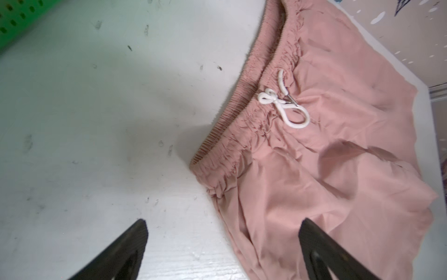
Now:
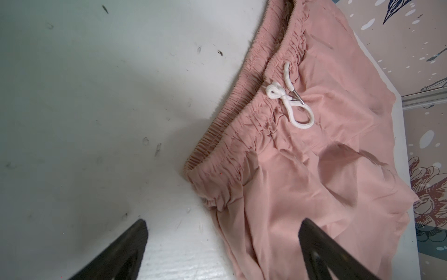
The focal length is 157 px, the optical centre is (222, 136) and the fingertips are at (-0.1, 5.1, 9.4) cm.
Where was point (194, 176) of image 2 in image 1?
[197, 169]
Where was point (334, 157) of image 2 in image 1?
[337, 154]
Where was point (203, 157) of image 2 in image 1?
[204, 154]
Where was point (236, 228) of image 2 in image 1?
[231, 211]
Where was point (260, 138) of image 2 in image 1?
[255, 139]
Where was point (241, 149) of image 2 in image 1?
[237, 148]
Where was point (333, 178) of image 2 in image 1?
[332, 173]
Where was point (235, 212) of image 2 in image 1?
[230, 198]
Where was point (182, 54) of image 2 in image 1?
[188, 73]
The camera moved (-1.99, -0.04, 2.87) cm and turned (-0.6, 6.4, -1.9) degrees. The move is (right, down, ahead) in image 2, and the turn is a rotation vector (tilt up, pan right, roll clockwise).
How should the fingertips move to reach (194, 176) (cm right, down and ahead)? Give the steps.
In image 1: (197, 169)
Lens distortion: small
Corrected for the turn = (197, 169) rotated by (0.6, -6.4, 1.9) degrees = (178, 167)
Shift in x = 178 - 194 = -16 px
Pixels from centre = 178 - 222 = -44 px
Depth = (focal length × move right - pixels from centre × move ahead) / shift = (157 × (-1.99) - (-44) × 2.87) / (-16) = (-312.43 - (-126.28)) / (-16) = -186.15 / (-16) = 11.6 cm
Right of the camera ≈ -2.1 cm
Down from the camera ≈ 2.7 cm
From the fingertips = (right, down, depth) - fingertips = (-2.1, 2.7, 11.6) - (-0.1, 5.1, 9.4) = (-2.0, -2.4, 2.2) cm
Would closing now pinch that exact spot? no
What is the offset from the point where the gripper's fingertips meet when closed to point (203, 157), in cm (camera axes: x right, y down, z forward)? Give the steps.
In image 1: (204, 154)
Lens distortion: small, but non-square pixels can throw off triangulation
Depth by eye ≈ 13.6 cm
Right of the camera = (x - centre x) × depth / focal length = (203 - 222) × 13.6 / 157 = -1.6 cm
Down from the camera = (y - centre y) × depth / focal length = (157 - 136) × 13.6 / 157 = 1.8 cm
From the fingertips = (right, down, depth) - fingertips = (-1.6, 1.8, 13.6) - (-0.1, 5.1, 9.4) = (-1.5, -3.3, 4.2) cm
Would closing now pinch that exact spot? no
